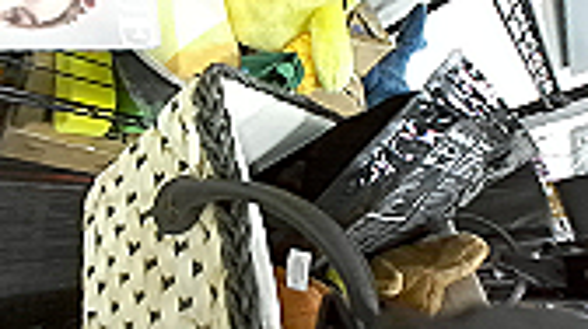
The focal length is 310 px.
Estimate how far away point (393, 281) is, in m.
0.292
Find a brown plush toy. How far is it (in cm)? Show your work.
Position in the image: (421, 267)
Opposite edges: (427, 243), (440, 298)
Span in pixels = √((440 - 427)² + (298 - 243)²) = 57 px
Physical span ≈ 5.2 cm
Distance = focal length × physical span / span in pixels = 310 × 5.2 / 57 = 28.3 cm
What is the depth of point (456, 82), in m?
0.232
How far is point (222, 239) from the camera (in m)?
0.141
